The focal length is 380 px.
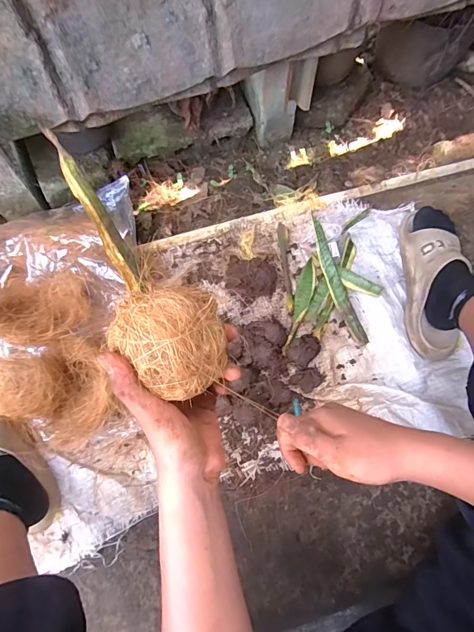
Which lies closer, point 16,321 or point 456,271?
point 16,321

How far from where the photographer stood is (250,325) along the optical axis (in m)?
0.696

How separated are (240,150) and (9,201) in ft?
1.545

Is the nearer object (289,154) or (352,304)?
(352,304)

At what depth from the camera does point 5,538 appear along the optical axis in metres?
0.461

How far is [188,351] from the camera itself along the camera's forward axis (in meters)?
0.267

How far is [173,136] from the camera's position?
0.789 metres

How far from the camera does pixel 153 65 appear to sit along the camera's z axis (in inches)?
20.09

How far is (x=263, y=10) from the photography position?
50.5cm

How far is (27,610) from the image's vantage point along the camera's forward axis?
0.367 m

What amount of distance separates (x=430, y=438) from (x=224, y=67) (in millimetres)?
523

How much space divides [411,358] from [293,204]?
38.1 centimetres

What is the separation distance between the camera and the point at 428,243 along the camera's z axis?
2.318ft

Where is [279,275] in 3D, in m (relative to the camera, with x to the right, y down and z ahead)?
(0.085, -0.078, 0.759)

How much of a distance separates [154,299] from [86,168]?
595mm

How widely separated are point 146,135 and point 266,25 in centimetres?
35.2

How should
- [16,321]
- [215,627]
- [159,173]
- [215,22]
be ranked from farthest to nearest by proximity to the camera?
[159,173]
[16,321]
[215,22]
[215,627]

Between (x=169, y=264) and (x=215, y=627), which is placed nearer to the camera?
(x=215, y=627)

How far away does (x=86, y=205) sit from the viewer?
0.907 ft

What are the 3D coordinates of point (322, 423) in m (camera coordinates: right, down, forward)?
(0.076, 0.095, 0.334)

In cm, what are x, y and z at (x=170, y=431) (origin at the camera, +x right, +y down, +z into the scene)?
(-4.9, 8.5, 27.6)

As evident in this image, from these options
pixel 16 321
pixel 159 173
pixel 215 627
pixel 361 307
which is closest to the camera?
pixel 215 627

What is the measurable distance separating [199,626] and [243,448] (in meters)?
0.379
